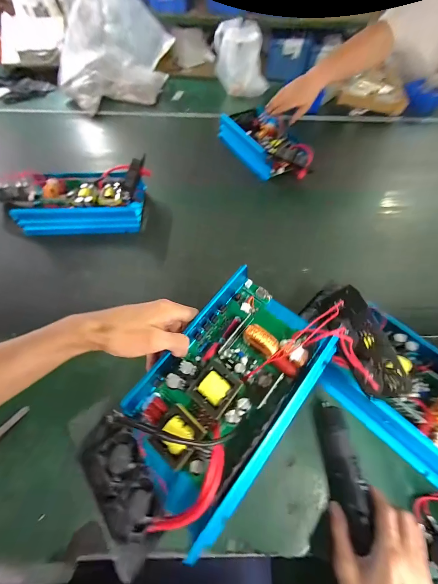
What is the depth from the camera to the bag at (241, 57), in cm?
87.7
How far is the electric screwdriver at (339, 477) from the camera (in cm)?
34.3
